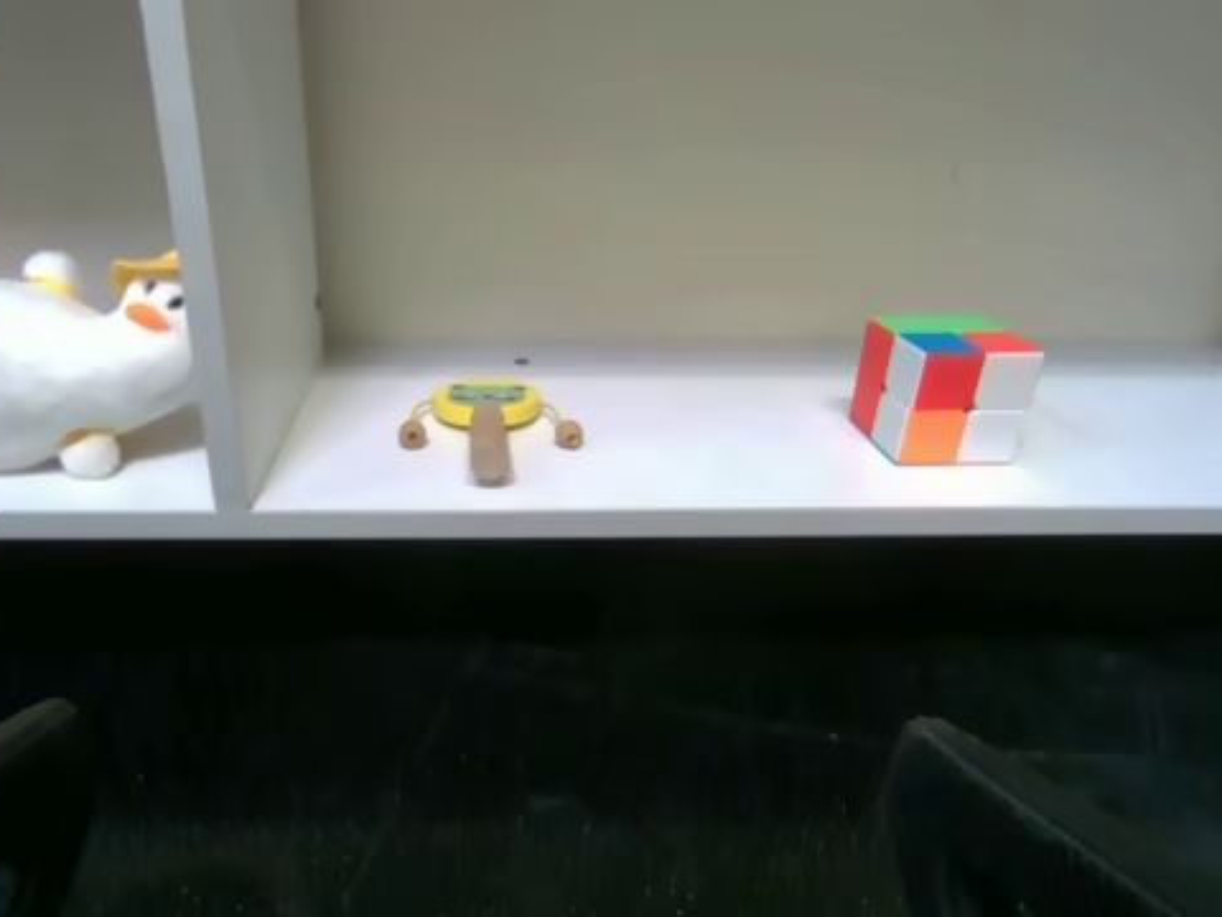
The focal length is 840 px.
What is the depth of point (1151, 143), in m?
0.45
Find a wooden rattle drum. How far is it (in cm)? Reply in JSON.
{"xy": [479, 406], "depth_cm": 37.8}
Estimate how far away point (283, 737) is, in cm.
33.3
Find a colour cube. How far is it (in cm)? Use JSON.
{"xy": [948, 370], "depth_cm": 33.2}
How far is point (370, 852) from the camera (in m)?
0.29
